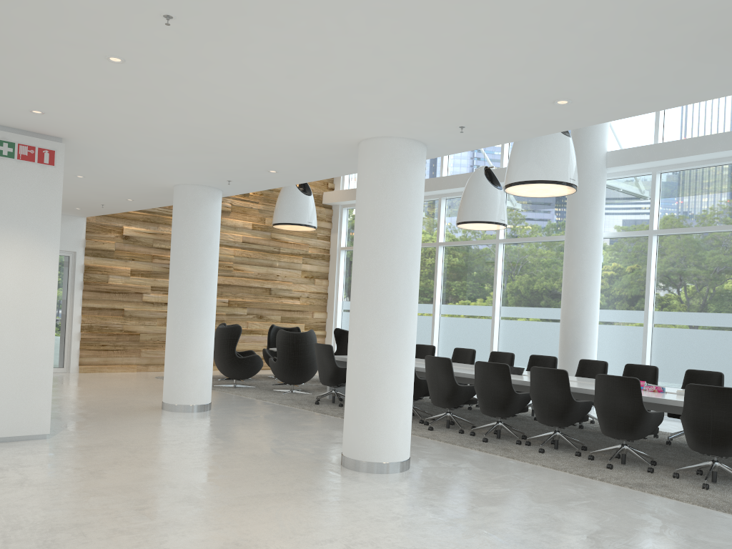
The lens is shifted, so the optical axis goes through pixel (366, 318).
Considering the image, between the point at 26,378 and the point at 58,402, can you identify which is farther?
the point at 58,402

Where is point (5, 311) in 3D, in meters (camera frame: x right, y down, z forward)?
(-3.54, -0.07, 6.22)

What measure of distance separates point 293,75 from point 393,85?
2.34 feet

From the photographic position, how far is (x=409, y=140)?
230 inches

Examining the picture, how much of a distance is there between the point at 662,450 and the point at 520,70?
5.42 metres

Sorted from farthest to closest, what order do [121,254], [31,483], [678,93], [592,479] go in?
[121,254] > [592,479] > [31,483] > [678,93]

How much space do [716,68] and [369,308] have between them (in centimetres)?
323

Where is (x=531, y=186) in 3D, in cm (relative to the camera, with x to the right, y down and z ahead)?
(197, -157, 756)

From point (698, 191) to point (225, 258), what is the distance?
9.71m

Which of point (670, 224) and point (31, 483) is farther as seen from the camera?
point (670, 224)

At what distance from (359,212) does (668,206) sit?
7303 mm

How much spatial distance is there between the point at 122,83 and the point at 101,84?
0.61 ft

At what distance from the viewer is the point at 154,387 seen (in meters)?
11.1

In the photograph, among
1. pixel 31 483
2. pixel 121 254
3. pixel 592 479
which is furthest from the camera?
pixel 121 254

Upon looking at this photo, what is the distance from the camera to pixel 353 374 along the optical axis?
19.5 ft

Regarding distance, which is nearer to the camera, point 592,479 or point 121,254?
point 592,479

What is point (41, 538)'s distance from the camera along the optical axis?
381 cm

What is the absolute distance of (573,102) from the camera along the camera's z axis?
4684 millimetres

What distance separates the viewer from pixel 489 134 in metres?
5.60

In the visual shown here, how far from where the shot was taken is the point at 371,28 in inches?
144

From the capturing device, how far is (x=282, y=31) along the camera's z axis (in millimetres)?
3754

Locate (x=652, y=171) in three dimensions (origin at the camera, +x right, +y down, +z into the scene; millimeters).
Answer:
(4972, -2544, 11008)

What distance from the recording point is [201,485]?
5148 millimetres
